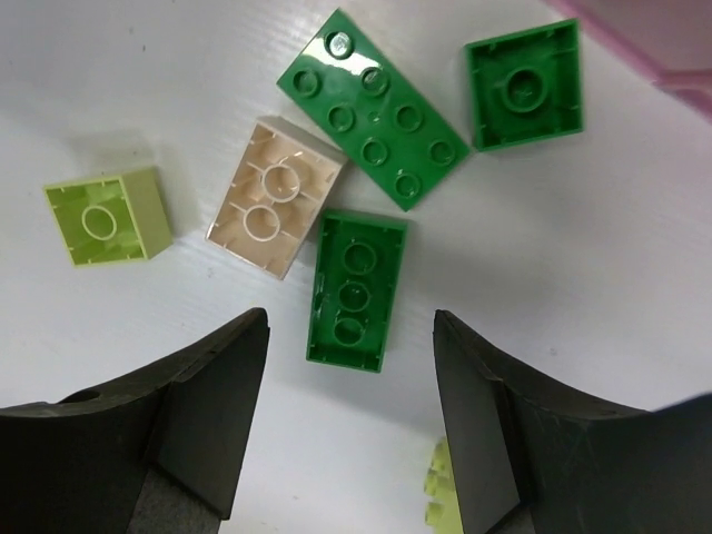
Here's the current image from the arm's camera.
Q: Teleop check — nudging the hand 0.7 in forward, would it still be short of the yellow-green lego at column 109, row 217? (yes/no)
A: Yes
Q: aim check on the curved green lego at column 347, row 86, tolerance 1 in
(yes/no)
A: No
Q: Which way is the yellow-green lego at column 109, row 217 from the gripper, left or right? Reply in plain English.
A: For alignment with the yellow-green lego at column 109, row 217, the direction of travel is left.
Q: I need the approach-axis distance from the fingertips to the curved green lego at column 347, row 86. Report lengths in inches. Round it. Reply in plain English.
A: The along-axis distance from the fingertips to the curved green lego at column 347, row 86 works out to 2 in.
